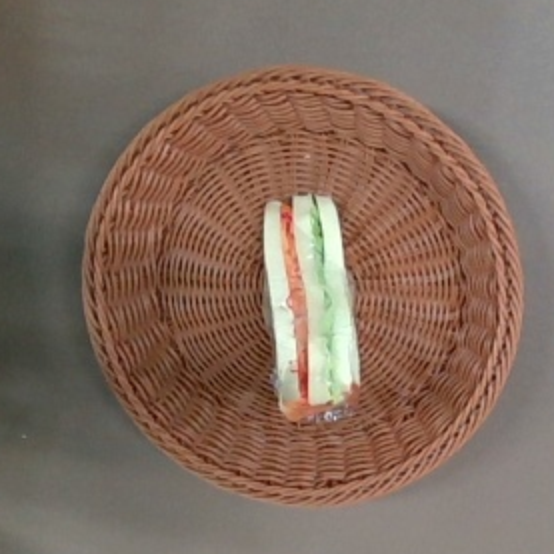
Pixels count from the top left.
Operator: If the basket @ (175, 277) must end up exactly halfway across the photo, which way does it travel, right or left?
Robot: right
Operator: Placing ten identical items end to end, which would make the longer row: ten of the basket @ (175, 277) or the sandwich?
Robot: the basket
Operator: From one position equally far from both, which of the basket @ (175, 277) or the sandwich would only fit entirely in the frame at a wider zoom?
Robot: the basket
